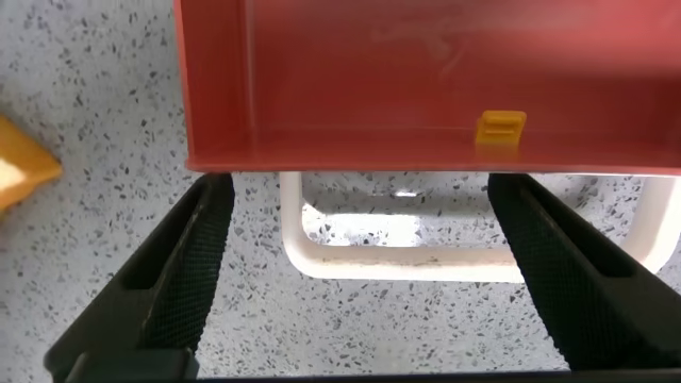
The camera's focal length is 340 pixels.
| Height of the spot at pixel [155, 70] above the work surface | 0.0 centimeters |
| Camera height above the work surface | 16.1 centimeters |
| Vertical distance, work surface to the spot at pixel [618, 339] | 10.5 centimeters |
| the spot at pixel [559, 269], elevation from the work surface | 8.5 centimeters |
